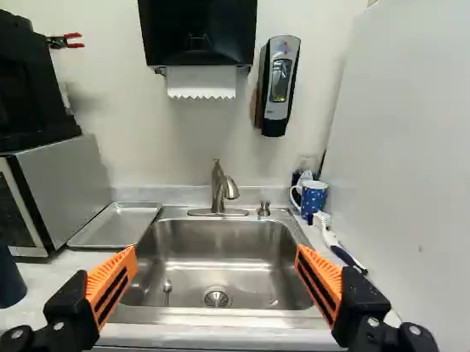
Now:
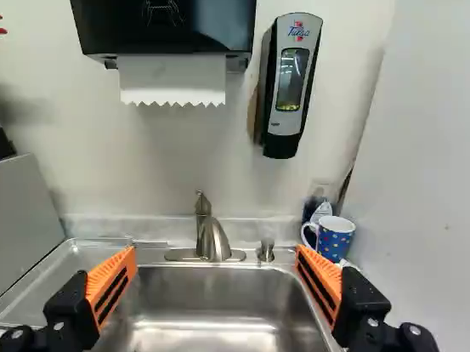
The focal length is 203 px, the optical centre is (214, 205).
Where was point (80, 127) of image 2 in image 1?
[127, 116]
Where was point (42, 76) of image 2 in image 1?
[101, 78]
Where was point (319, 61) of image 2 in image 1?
[299, 68]
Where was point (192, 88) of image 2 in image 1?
[214, 87]
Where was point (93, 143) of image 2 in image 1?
[135, 127]
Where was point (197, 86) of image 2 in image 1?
[217, 85]
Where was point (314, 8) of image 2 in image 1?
[297, 30]
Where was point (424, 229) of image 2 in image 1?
[363, 175]
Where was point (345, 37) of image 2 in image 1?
[319, 49]
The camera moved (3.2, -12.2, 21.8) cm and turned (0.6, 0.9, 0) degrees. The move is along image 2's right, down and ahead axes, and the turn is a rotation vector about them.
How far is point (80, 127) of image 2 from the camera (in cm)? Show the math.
In image 1: (127, 116)
Lens distortion: small
With the camera's turn undone = (127, 116) rotated by (-0.6, -0.9, 0) degrees = (124, 118)
Parallax in x = 124 - 80 = 44 px
Pixels from centre = 124 - 214 = -90 px
Depth = (focal length · move right - pixels from centre · move ahead) / parallax = (203 · 3.2 - (-90) · 21.8) / 44 = (649.6 - (-1962)) / 44 = 2611.6 / 44 = 59.4 cm
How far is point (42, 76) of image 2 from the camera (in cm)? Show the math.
In image 1: (101, 78)
Lens distortion: too large to triangulate
Estimated depth ≈ 53.8 cm
